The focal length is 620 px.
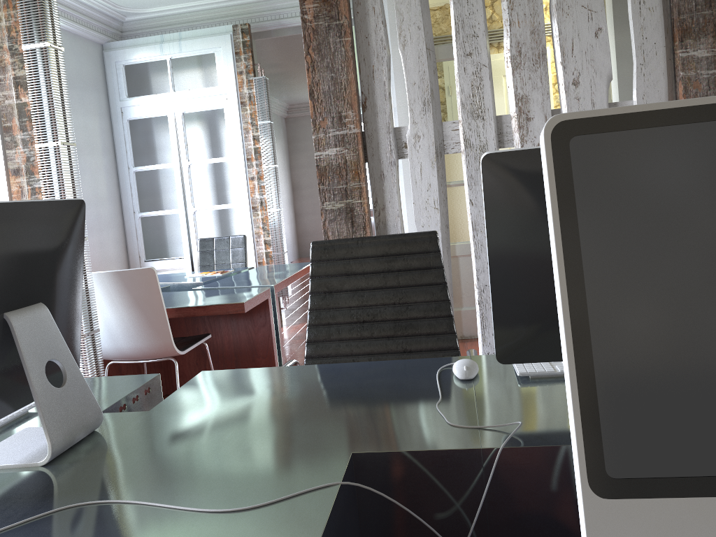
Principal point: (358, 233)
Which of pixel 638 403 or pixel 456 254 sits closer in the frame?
pixel 638 403

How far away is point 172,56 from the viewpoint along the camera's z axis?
5.68m

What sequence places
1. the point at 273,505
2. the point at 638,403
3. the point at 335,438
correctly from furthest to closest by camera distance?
the point at 335,438
the point at 273,505
the point at 638,403

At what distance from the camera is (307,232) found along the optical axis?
1236cm

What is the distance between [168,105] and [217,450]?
5103mm

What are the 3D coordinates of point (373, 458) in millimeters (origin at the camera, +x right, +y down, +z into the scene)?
(26, 376, 1038)

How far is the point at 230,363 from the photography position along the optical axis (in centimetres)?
378

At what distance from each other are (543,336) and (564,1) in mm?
1455

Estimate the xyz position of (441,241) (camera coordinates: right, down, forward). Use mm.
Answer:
(309, 28, 2290)

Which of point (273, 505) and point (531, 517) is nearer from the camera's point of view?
point (273, 505)

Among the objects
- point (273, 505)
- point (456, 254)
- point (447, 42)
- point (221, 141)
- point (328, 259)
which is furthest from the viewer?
point (221, 141)

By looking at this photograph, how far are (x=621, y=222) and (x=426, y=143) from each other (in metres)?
1.77

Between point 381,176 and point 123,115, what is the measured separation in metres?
4.27

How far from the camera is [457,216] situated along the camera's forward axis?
459 centimetres

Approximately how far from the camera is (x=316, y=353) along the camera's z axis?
77.0 inches

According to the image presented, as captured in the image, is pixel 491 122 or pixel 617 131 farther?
pixel 491 122

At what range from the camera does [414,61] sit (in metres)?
2.25

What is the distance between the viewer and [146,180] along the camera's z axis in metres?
6.19

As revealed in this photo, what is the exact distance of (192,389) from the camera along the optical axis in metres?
1.50

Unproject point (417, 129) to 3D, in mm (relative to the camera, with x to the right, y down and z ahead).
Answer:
(217, -384, 2269)

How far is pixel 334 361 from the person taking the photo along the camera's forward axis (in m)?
1.94

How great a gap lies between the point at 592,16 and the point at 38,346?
1.98 meters

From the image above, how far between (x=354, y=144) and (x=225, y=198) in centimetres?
403
